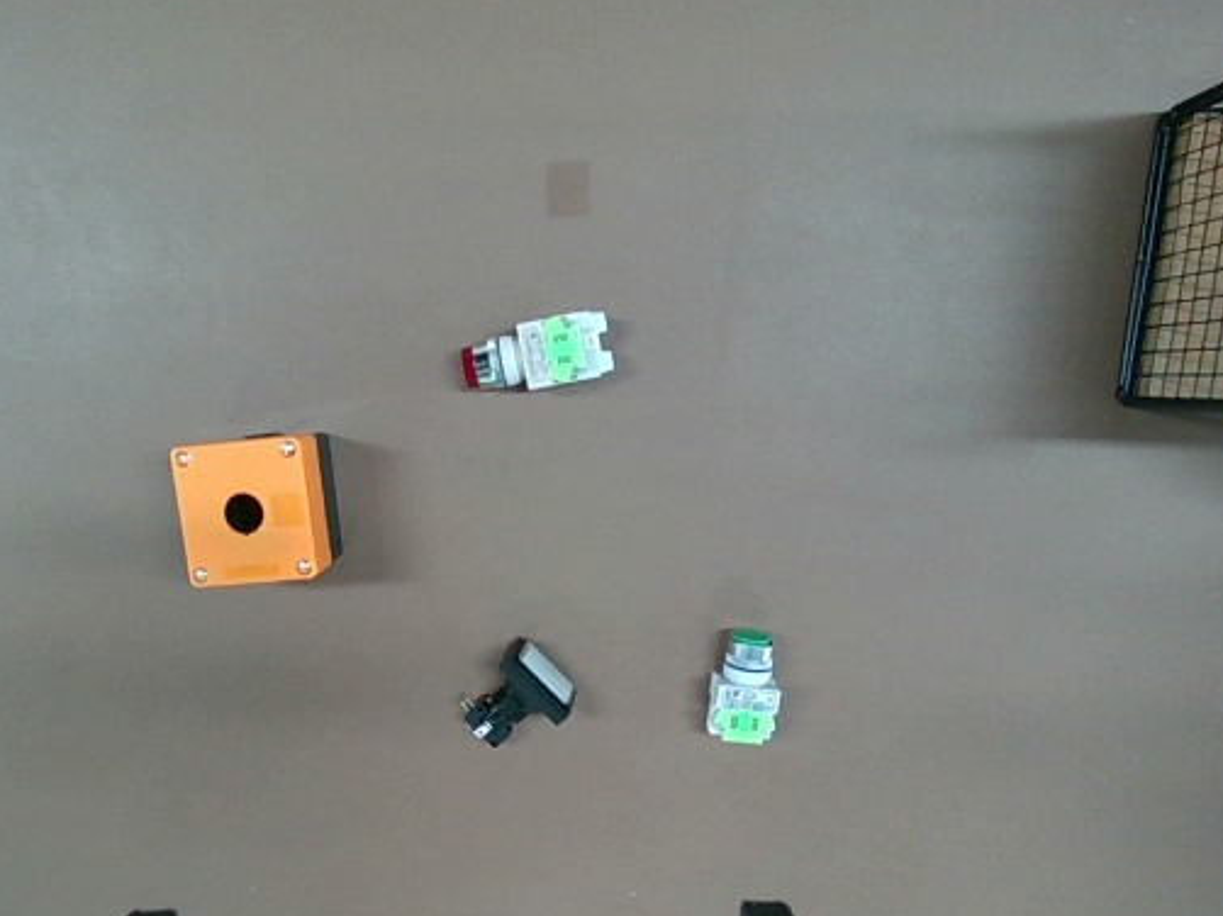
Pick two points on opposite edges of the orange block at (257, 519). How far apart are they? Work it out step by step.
True span ≈ 7.6 cm
Edges: (249, 440), (264, 581)
Span in pixels = √((264 − 249)² + (581 − 440)²) = 142 px
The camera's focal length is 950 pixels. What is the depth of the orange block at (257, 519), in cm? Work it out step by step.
Depth = focal length × true span ÷ span in pixels = 950 × 7.6 ÷ 142 = 50.8 cm
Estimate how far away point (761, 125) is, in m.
0.517
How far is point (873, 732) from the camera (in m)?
0.583
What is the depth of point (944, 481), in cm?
55.1
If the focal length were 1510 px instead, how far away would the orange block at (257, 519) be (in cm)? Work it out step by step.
Depth = focal length × true span ÷ span in pixels = 1510 × 7.6 ÷ 142 = 80.8 cm
